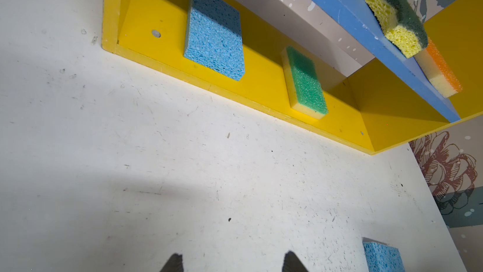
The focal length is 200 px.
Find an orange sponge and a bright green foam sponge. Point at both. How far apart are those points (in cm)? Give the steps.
Orange sponge: at (439, 74), depth ~ 26.5 cm
Bright green foam sponge: at (306, 97), depth ~ 30.3 cm
Difference across the image ~ 16.6 cm
Depth difference = 30.3 - 26.5 = 3.8 cm
Total distance = sqrt(difference across the image**2 + depth difference**2) = sqrt(16.6**2 + 3.8**2) = 17.0 cm
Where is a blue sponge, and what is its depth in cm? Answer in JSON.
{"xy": [212, 41], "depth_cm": 24.0}
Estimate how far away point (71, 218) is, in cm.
13.2
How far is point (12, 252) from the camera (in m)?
0.113
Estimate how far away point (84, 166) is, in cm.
14.7
